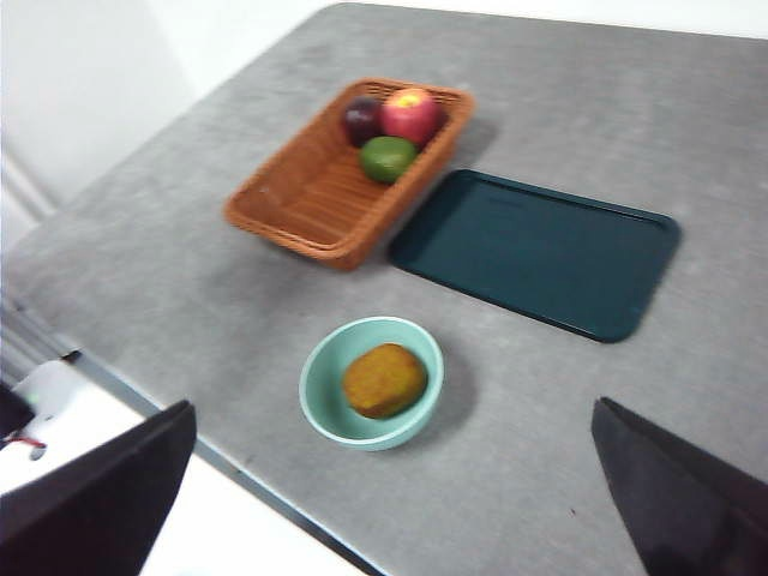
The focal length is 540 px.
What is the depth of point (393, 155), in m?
0.625
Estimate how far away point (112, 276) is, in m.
0.684
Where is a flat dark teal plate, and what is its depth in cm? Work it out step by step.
Location: (537, 251)
Endpoints: (421, 205), (656, 287)
Apparent span = sqrt((656 - 421)^2 + (287 - 205)^2) = 249 px
Physical span: about 26.9 cm
Distance = focal length * physical span / apparent span = 540 * 26.9 / 249 = 58.3 cm
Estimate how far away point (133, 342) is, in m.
0.604
